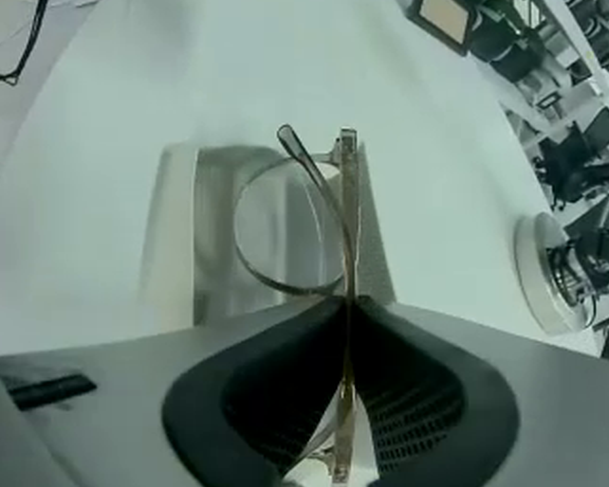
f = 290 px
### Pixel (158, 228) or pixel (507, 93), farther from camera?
pixel (507, 93)

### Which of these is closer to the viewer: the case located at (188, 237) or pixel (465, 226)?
the case located at (188, 237)

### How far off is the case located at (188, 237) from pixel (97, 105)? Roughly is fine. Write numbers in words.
ninety millimetres

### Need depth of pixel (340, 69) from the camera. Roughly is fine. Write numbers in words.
two hundred twenty-nine millimetres

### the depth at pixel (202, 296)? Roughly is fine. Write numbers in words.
one hundred thirty-six millimetres

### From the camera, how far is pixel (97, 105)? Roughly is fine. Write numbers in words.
one hundred thirty-one millimetres

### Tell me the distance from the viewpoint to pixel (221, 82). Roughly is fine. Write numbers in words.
one hundred sixty-nine millimetres

